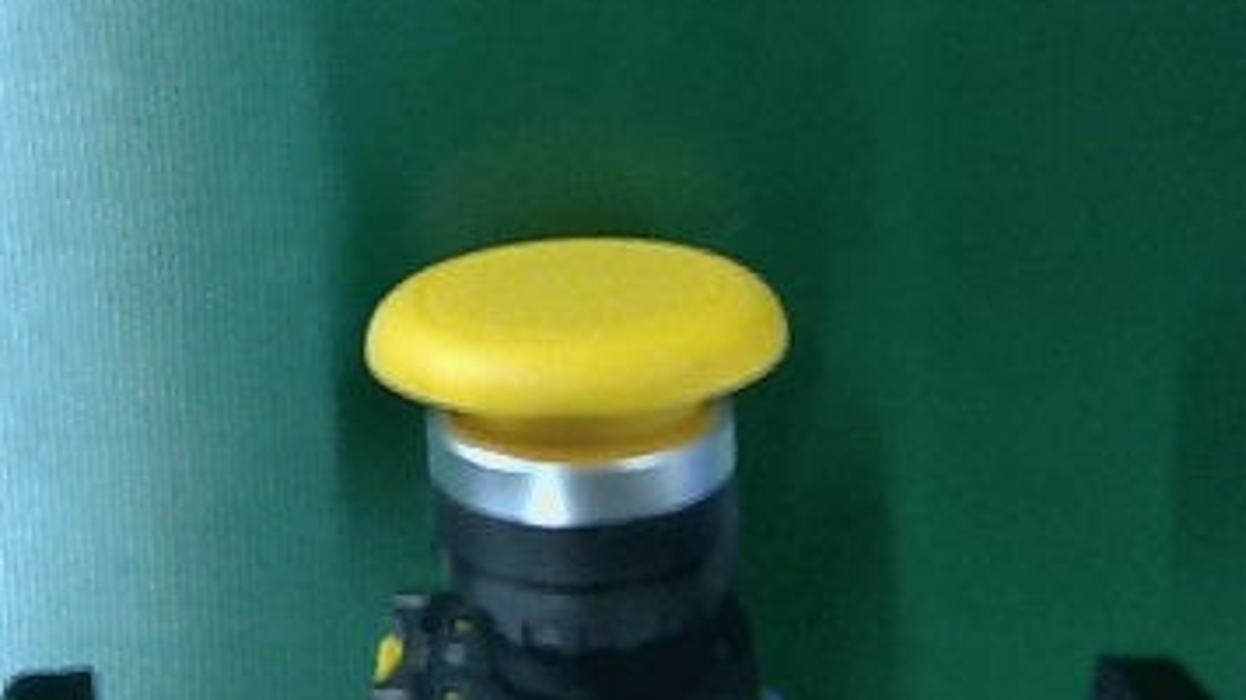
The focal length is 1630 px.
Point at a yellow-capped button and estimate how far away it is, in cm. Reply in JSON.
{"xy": [565, 344], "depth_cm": 15.2}
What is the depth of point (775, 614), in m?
0.178
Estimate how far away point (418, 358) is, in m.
0.157
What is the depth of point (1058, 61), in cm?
16.8
